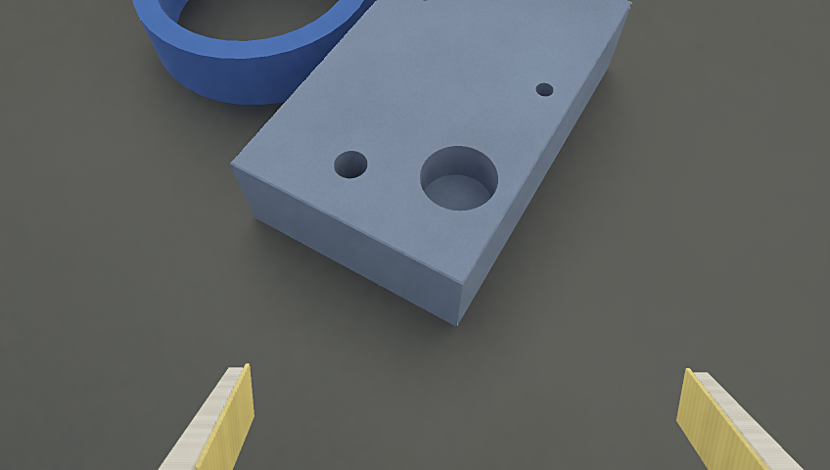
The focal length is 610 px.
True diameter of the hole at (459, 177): 2.3 cm
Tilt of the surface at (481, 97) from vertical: 90 deg
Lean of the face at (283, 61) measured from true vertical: 0 deg
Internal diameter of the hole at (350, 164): 1.0 cm
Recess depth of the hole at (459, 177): 1.5 cm
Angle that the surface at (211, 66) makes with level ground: 90 deg
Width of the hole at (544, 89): 0.6 cm
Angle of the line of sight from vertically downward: 29 deg
